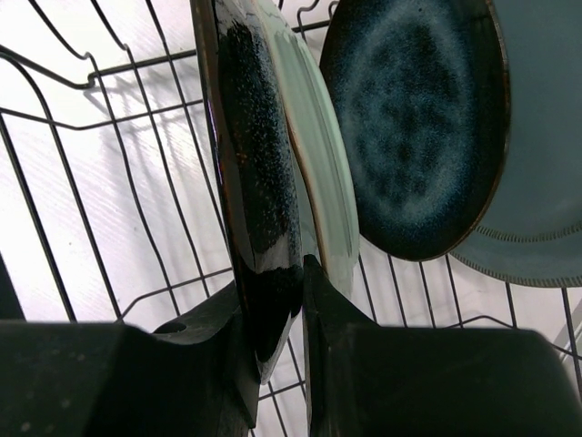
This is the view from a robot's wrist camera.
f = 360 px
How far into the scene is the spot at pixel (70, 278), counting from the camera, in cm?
It's 28.8 centimetres away.
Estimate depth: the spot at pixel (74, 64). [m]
About 0.273 metres from the camera.
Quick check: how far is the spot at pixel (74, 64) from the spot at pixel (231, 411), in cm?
Roughly 30.1 centimetres in a straight line.
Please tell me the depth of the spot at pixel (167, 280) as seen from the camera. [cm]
About 30.0 centimetres.
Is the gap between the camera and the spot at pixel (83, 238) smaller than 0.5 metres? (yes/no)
yes
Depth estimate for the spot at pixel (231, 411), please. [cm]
The depth is 7.2 centimetres.
